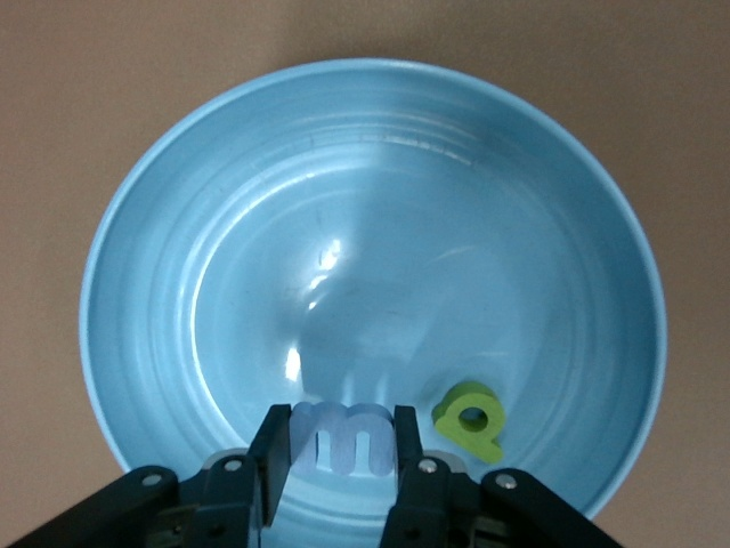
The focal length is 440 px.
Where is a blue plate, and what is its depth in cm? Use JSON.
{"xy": [376, 231], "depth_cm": 16.0}
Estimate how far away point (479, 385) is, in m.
0.170
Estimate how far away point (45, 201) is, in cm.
17.0
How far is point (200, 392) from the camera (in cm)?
17.8
